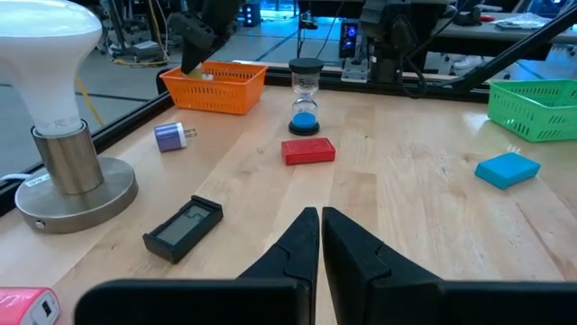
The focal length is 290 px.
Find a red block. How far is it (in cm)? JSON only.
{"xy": [309, 150], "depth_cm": 35.6}
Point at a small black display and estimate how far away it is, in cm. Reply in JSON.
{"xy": [177, 235], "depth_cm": 24.2}
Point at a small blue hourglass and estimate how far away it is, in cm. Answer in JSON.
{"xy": [305, 67], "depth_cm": 37.0}
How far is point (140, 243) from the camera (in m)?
0.25
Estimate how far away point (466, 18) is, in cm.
82.3
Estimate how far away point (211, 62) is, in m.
0.54
